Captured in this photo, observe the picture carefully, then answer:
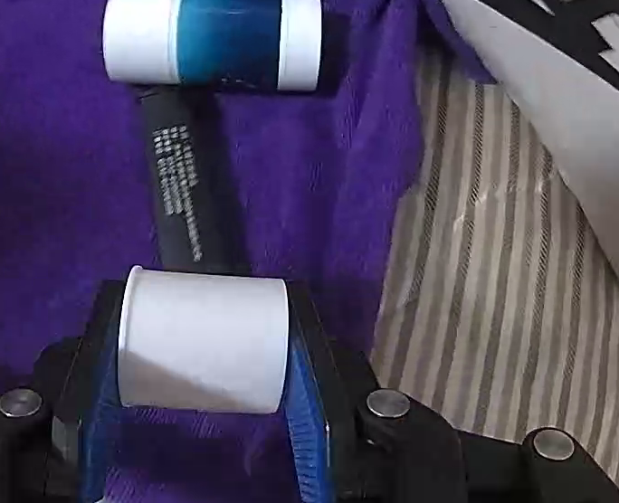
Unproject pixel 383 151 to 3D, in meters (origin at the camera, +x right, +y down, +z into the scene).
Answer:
(0.023, -0.030, 0.168)

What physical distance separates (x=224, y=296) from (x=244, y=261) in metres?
0.07

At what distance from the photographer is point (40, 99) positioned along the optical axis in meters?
0.19

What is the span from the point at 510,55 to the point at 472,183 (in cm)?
5.0

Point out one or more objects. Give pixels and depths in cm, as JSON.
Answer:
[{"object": "blue-and-white cylinder", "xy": [214, 39], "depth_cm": 17.4}, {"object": "white cylinder", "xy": [203, 349], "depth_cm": 10.4}, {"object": "black stick", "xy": [190, 187], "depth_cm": 17.6}]

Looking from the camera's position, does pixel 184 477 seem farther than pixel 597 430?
No

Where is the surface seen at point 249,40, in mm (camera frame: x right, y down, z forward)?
(-19, -70, 175)

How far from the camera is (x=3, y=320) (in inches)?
6.53

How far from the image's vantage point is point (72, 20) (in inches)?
8.14

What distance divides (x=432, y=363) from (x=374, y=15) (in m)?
0.12

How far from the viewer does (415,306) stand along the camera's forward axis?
7.37 inches

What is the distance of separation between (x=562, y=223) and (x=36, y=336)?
19.4 centimetres

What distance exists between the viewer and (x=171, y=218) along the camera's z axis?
0.17 m

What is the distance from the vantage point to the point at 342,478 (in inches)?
2.89

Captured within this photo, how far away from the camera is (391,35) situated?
18.3cm

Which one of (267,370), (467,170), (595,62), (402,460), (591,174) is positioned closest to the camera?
(402,460)

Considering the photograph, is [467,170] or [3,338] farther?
[467,170]

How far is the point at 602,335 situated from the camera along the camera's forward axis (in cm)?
18.9
